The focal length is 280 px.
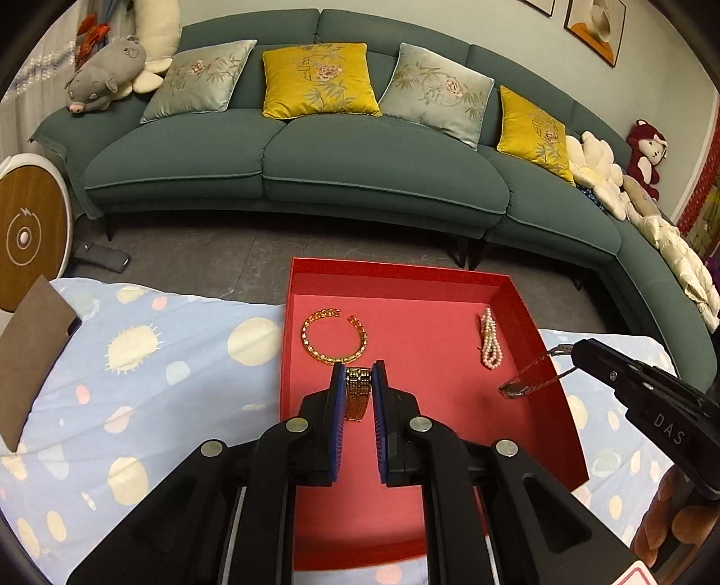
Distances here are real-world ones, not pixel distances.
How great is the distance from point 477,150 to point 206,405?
112.6 centimetres

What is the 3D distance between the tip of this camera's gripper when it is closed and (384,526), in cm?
13.2

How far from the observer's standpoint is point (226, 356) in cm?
22.0

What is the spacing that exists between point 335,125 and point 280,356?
0.76 m

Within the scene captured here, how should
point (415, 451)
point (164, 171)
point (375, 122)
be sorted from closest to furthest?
point (415, 451) → point (164, 171) → point (375, 122)

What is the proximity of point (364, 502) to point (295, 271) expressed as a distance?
0.21 m

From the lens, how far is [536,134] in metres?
0.86

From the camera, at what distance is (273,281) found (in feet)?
2.66

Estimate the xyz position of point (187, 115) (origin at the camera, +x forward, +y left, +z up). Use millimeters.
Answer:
(691, 628, 676)

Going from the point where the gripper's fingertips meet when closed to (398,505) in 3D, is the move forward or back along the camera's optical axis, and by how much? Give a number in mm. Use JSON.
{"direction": "forward", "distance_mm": 37}

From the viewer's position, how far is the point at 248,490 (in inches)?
1.90

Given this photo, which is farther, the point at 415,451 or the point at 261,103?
the point at 261,103

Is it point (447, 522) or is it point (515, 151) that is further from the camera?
point (515, 151)

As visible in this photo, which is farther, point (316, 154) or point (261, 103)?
point (261, 103)

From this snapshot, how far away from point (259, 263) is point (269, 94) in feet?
2.05

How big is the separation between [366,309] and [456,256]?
2.840ft

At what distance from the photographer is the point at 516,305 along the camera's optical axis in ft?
0.91

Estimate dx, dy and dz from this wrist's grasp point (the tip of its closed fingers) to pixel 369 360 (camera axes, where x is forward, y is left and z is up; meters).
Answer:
(0.117, -0.007, -0.017)

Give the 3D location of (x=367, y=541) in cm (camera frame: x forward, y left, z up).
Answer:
(14.5, -0.4, -17.1)

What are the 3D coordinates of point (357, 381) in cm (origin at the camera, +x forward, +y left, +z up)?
(12.3, 0.2, -3.6)

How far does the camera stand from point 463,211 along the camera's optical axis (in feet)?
2.38

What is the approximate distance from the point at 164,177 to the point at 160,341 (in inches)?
25.09

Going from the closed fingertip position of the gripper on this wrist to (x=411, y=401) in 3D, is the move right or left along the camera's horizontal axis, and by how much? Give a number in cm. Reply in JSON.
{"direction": "right", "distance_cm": 1.8}

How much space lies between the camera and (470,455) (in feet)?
0.22

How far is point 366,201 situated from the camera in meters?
0.70

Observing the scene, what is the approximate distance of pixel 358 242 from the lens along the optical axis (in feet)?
3.25

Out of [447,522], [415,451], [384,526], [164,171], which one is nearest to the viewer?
[447,522]
